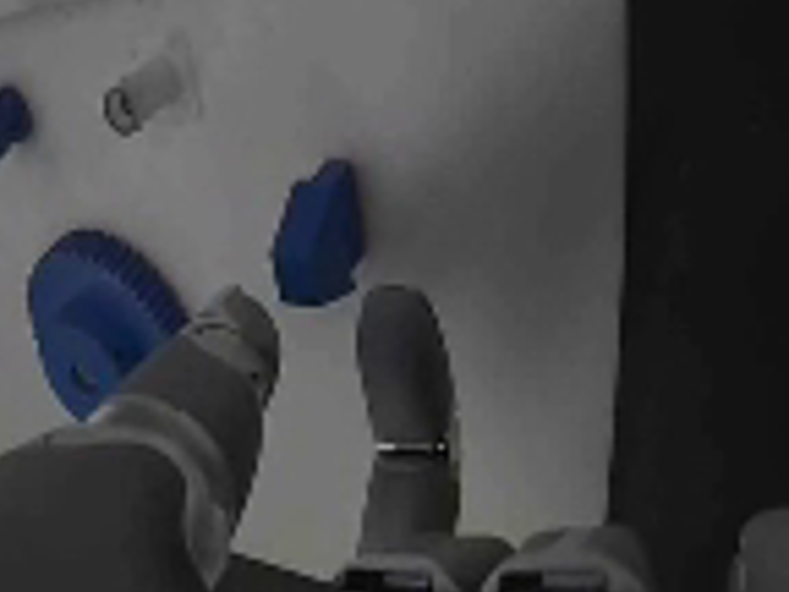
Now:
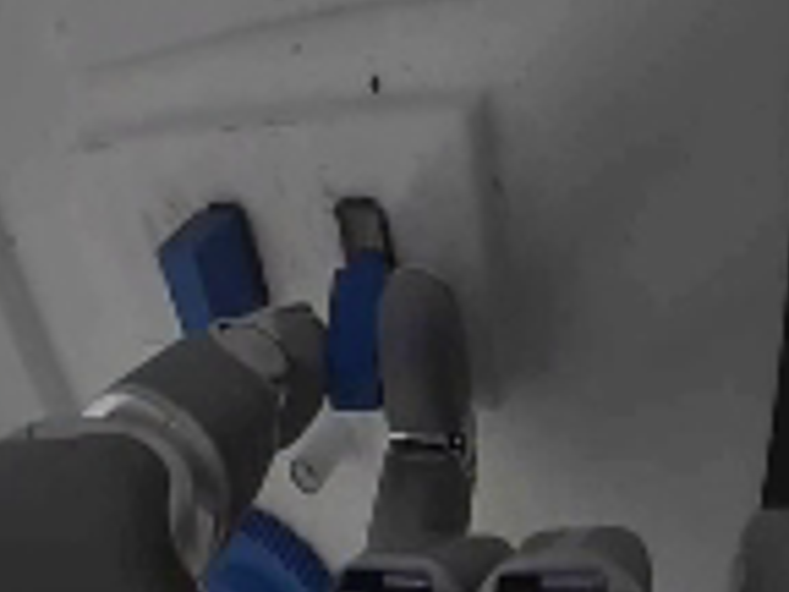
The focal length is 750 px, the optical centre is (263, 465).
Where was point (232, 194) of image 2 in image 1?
out of view
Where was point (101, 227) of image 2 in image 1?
out of view
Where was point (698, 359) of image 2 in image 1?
out of view
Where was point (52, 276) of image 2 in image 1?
out of view
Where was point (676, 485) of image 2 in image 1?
out of view
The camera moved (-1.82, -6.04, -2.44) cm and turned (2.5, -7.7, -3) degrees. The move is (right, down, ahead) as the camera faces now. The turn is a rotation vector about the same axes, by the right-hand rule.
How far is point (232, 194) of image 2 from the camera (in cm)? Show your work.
Same point in image 1: out of view, so can't triangulate
Depth by eye ≈ 16.0 cm
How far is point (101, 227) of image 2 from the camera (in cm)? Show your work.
Same point in image 1: out of view, so can't triangulate
Depth by eye ≈ 19.7 cm
